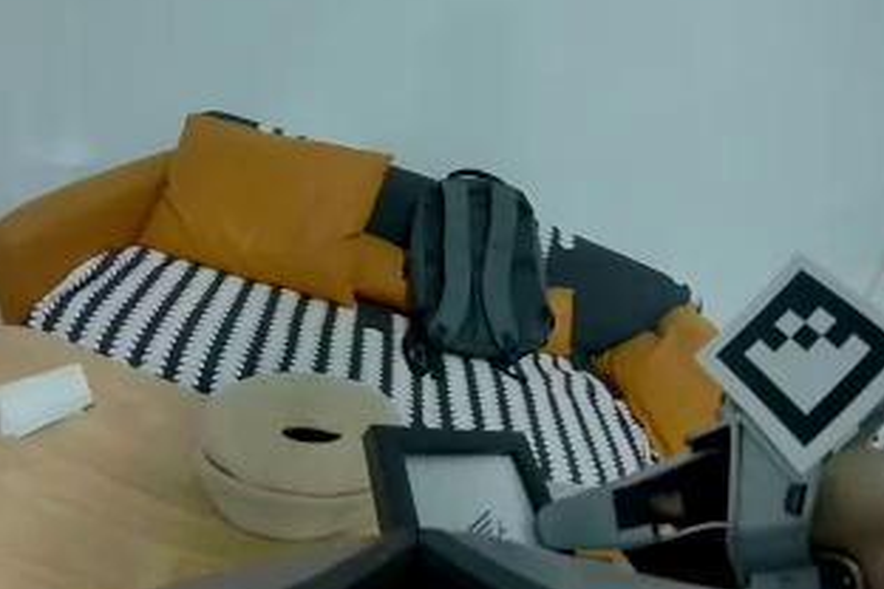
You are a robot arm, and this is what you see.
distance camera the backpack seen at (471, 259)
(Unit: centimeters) 99.8
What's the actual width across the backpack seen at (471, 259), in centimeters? 33.6
